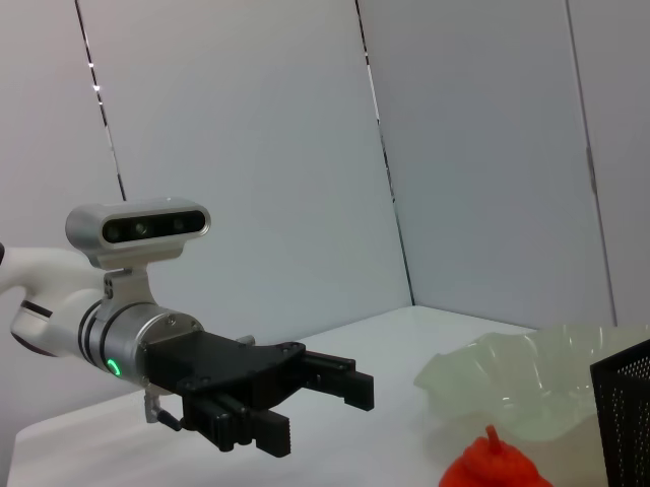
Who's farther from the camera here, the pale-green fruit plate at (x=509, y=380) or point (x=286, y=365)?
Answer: the pale-green fruit plate at (x=509, y=380)
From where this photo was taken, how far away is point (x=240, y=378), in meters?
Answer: about 0.345 m
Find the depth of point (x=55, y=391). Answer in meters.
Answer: about 0.832 m
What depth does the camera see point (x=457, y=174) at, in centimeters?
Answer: about 84.5 cm
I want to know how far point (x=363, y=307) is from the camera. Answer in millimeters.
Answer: about 1003 mm
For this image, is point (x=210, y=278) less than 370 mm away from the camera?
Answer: no
